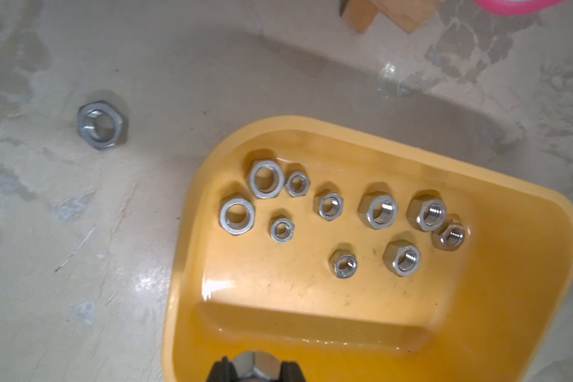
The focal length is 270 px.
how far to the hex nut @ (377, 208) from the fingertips 5.9 in
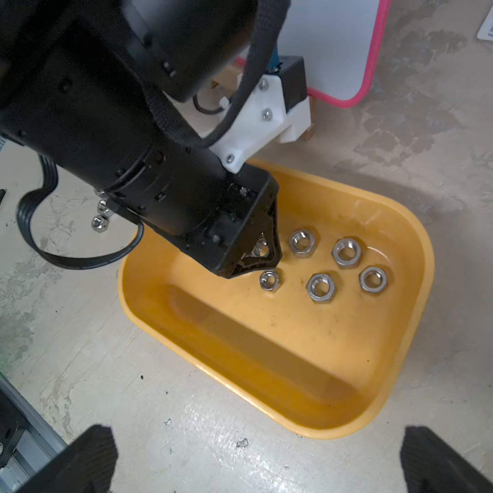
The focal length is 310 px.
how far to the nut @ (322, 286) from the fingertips 8.0 in
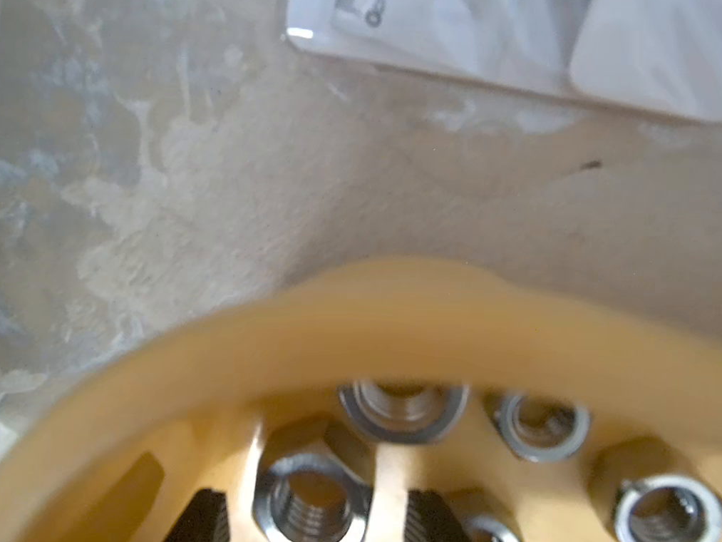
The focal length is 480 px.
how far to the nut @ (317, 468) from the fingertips 0.5 in
